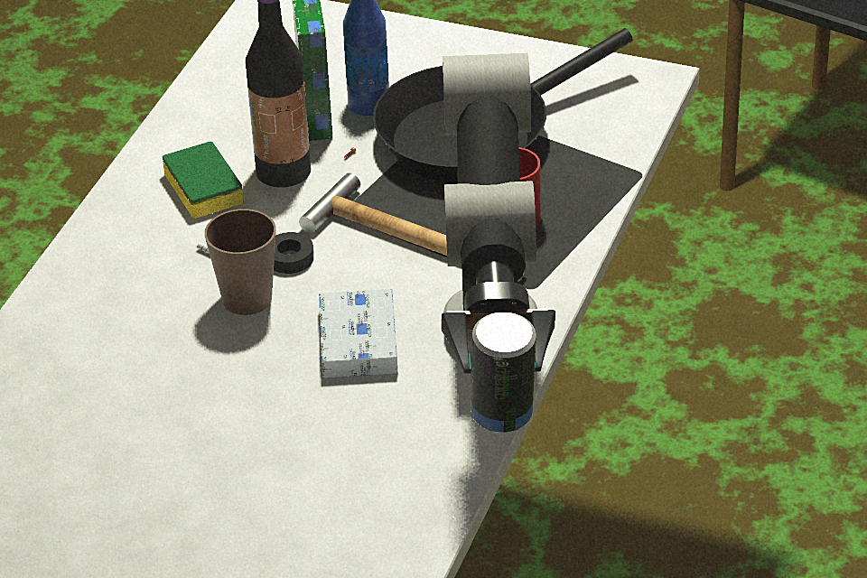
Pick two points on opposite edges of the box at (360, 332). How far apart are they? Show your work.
Physical size ~ 9.3 cm
Opposite edges: (320, 335), (394, 331)
Size in pixels = sqrt((394 - 320)**2 + (335 - 331)**2) = 74 px
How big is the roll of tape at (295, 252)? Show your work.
Physical size ~ 5.1 cm
Opposite edges: (275, 252), (313, 252)
Size in pixels = 313 - 275 = 38 px
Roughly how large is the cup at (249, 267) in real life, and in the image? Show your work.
Physical size ~ 13.3 cm
Opposite edges: (234, 210), (261, 310)
Size in pixels = sqrt((261 - 234)**2 + (310 - 210)**2) = 104 px
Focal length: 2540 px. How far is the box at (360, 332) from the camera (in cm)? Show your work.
Depth = focal length * physical size / size in pixels = 2540 * 9.3 / 74 = 319.2 cm
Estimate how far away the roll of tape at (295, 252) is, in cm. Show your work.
Depth = focal length * physical size / size in pixels = 2540 * 5.1 / 38 = 340.9 cm
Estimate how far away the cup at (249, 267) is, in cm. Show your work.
Depth = focal length * physical size / size in pixels = 2540 * 13.3 / 104 = 324.8 cm
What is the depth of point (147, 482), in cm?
302.6
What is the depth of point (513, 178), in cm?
283.7
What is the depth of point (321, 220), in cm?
337.5
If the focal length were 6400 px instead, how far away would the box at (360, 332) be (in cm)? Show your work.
Depth = focal length * physical size / size in pixels = 6400 * 9.3 / 74 = 804.3 cm
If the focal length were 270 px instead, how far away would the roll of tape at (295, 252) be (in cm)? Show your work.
Depth = focal length * physical size / size in pixels = 270 * 5.1 / 38 = 36.2 cm
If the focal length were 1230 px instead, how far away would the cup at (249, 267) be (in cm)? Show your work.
Depth = focal length * physical size / size in pixels = 1230 * 13.3 / 104 = 157.3 cm
